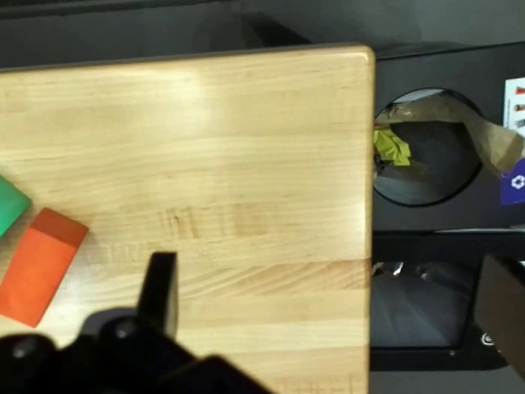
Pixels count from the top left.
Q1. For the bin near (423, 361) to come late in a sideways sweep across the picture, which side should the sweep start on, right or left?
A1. Left

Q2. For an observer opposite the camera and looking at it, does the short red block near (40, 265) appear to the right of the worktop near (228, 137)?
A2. Yes

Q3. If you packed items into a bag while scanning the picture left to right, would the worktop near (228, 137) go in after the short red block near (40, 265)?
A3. Yes

